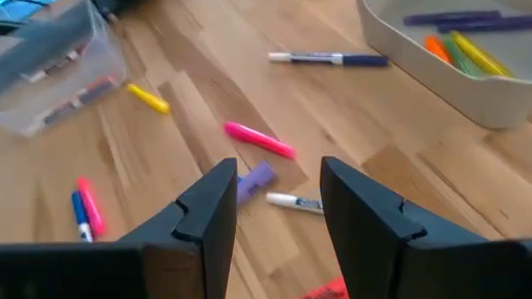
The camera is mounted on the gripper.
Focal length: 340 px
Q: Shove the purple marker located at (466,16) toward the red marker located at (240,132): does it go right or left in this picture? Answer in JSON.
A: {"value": "left"}
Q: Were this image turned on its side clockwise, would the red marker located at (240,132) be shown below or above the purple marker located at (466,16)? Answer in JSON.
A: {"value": "above"}
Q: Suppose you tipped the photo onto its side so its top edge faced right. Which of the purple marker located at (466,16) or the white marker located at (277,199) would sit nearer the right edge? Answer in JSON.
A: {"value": "the purple marker"}
